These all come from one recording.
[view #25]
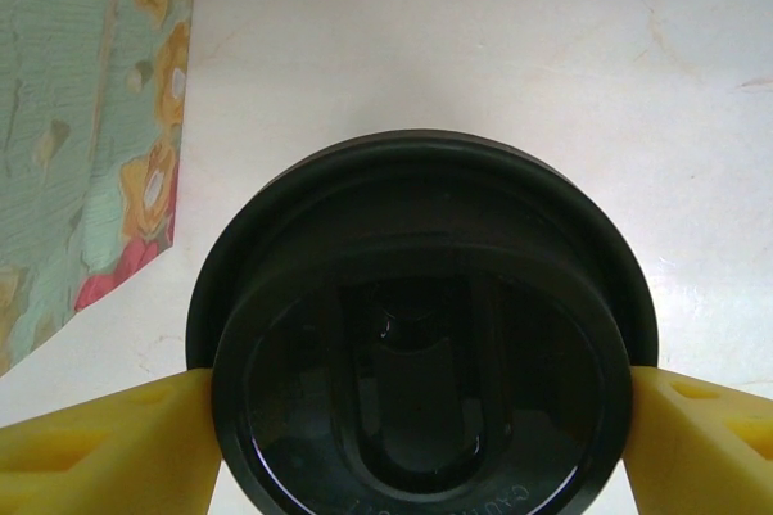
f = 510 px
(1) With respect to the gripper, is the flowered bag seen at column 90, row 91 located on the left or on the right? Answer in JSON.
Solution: {"answer": "left"}
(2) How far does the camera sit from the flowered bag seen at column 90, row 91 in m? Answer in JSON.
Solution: {"answer_m": 0.124}
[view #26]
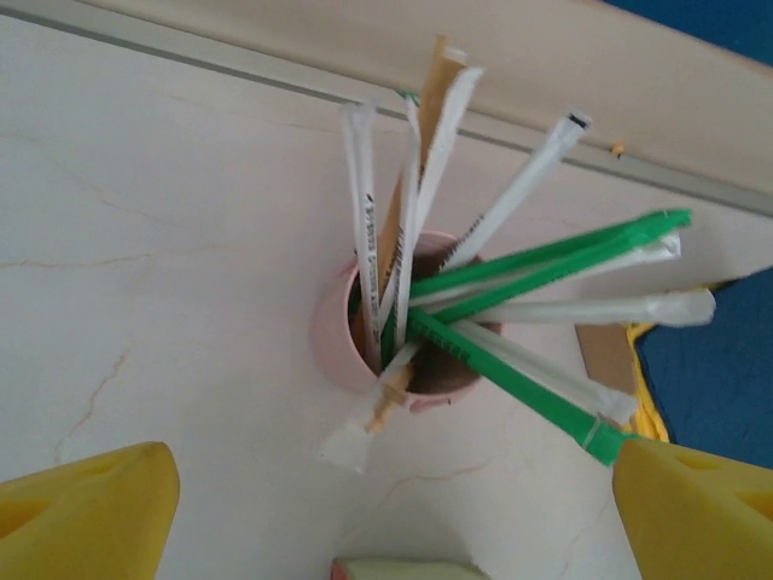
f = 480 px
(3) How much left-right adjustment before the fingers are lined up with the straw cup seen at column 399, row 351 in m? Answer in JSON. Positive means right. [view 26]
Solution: {"right_m": 0.004}
